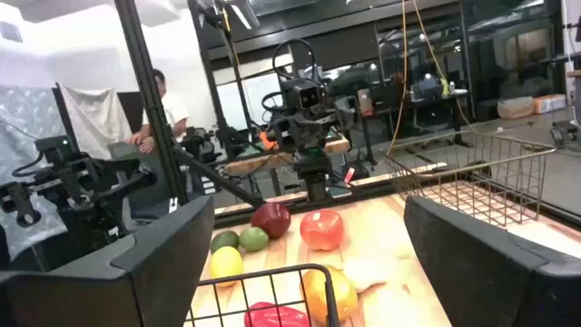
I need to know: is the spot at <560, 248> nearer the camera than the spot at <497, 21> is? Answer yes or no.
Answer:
Yes.
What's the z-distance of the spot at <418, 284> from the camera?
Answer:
0.39m.
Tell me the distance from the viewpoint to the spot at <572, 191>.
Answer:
2.22m.
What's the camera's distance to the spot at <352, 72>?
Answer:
4.39m.
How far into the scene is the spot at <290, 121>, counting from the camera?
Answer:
0.57m.
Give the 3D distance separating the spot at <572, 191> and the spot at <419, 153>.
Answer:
1.65m.
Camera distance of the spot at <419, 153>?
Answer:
3.77m.
